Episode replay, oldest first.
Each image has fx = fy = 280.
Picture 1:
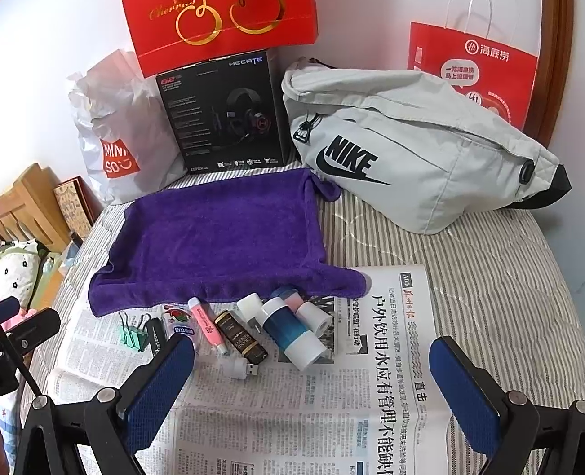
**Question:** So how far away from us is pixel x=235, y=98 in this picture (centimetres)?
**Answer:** The z-distance from the camera to pixel x=235, y=98 is 43.1 cm.

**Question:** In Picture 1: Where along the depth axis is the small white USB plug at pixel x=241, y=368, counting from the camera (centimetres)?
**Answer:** From the lens, the small white USB plug at pixel x=241, y=368 is about 25.7 cm away.

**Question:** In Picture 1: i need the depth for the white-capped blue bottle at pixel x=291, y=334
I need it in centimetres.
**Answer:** In camera coordinates, the white-capped blue bottle at pixel x=291, y=334 has a depth of 25.6 cm.

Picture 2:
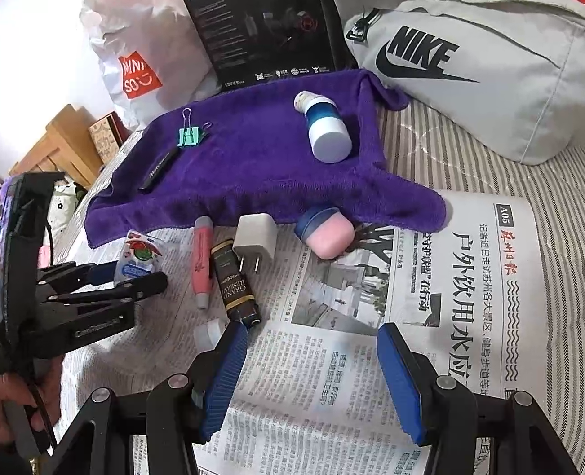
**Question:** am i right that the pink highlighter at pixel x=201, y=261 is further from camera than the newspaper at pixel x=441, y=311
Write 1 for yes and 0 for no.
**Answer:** 1

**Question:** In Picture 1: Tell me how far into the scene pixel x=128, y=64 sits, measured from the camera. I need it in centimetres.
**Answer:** Pixel x=128, y=64 has a depth from the camera of 38.2 cm.

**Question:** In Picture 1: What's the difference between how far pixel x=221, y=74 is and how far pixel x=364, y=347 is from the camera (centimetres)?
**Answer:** The additional distance from the camera to pixel x=221, y=74, beyond pixel x=364, y=347, is 12.6 cm.

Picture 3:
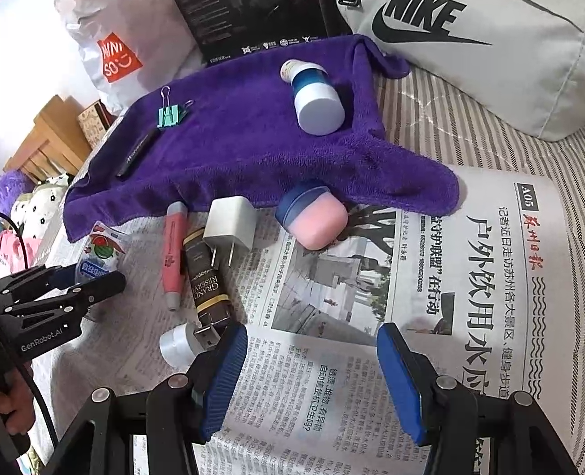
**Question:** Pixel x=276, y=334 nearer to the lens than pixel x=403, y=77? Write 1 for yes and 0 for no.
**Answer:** 1

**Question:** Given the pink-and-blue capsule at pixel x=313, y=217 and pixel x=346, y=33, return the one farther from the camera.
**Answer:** Of the two, the pink-and-blue capsule at pixel x=313, y=217 and pixel x=346, y=33, the farther is pixel x=346, y=33.

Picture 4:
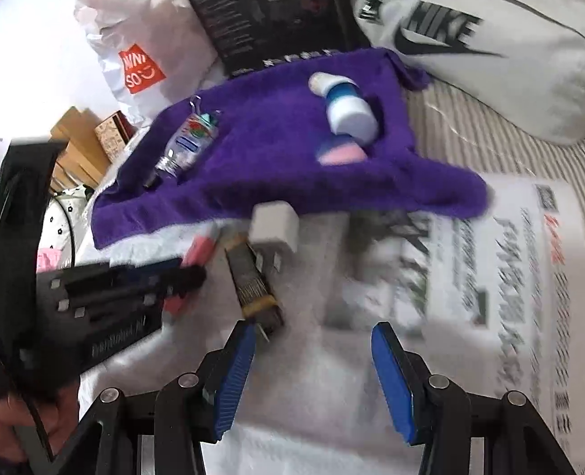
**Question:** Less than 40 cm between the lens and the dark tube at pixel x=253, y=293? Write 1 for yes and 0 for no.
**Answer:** 1

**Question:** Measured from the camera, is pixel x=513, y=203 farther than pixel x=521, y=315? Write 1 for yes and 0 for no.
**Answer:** 1

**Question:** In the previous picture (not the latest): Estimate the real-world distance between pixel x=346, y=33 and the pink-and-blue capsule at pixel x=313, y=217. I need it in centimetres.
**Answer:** Measured point to point, pixel x=346, y=33 and the pink-and-blue capsule at pixel x=313, y=217 are 35.0 cm apart.

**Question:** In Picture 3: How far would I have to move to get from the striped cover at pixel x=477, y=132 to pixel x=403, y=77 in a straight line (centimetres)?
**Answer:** From the striped cover at pixel x=477, y=132 to pixel x=403, y=77 it is 11.0 cm.

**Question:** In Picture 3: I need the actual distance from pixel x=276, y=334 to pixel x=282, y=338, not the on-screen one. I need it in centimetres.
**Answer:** The actual distance between pixel x=276, y=334 and pixel x=282, y=338 is close to 0.4 cm.

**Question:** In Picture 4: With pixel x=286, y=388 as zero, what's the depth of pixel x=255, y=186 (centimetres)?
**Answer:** Compared with pixel x=286, y=388, pixel x=255, y=186 is farther from the lens by 5.4 cm.

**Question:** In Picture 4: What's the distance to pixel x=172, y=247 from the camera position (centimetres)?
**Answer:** The camera is separated from pixel x=172, y=247 by 23.9 cm.

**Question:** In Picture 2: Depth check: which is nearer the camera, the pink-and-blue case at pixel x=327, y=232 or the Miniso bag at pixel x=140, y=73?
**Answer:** Checking the pink-and-blue case at pixel x=327, y=232 against the Miniso bag at pixel x=140, y=73, the one with less depth is the pink-and-blue case.

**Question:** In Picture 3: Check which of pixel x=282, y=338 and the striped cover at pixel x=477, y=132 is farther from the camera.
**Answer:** Of the pair pixel x=282, y=338 and the striped cover at pixel x=477, y=132, the one farther out is the striped cover at pixel x=477, y=132.

